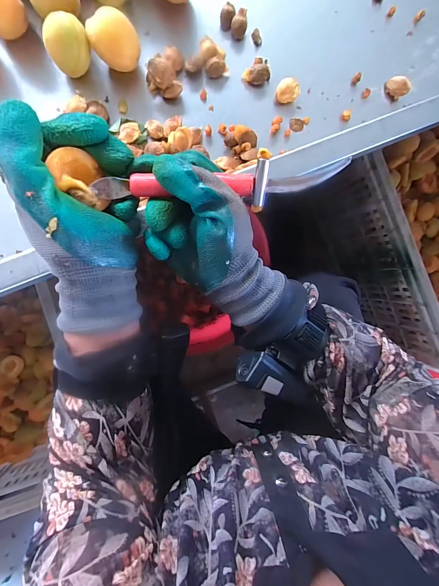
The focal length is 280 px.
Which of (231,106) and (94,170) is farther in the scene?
(231,106)

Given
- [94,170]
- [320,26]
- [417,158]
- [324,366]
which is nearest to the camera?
[94,170]

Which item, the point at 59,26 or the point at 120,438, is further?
the point at 59,26

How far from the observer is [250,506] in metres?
0.23

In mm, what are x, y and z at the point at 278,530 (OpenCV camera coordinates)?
(41, 165, 195)

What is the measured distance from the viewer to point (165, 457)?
29.6 centimetres

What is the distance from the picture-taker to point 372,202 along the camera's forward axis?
0.55 metres

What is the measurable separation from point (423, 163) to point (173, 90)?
51.1cm

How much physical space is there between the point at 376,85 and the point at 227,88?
0.608 ft

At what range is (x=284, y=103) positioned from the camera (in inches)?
13.10

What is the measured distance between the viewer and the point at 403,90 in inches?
13.43

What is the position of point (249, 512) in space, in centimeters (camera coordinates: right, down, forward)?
(2.4, 17.4, 22.3)

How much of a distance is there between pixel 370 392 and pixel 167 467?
216 millimetres

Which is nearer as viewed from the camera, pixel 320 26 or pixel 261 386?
pixel 261 386

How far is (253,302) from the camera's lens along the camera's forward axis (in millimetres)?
239

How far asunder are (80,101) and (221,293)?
10.23 inches

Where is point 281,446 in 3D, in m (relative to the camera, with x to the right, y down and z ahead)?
(0.063, 0.154, 0.283)

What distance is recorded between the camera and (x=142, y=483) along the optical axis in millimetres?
254

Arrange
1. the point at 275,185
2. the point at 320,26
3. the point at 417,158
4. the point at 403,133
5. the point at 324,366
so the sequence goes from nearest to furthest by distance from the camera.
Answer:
1. the point at 275,185
2. the point at 324,366
3. the point at 403,133
4. the point at 320,26
5. the point at 417,158

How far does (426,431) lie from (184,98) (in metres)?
0.41

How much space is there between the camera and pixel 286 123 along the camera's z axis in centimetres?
33.9

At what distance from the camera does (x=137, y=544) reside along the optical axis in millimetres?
200

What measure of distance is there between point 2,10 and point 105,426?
400 millimetres
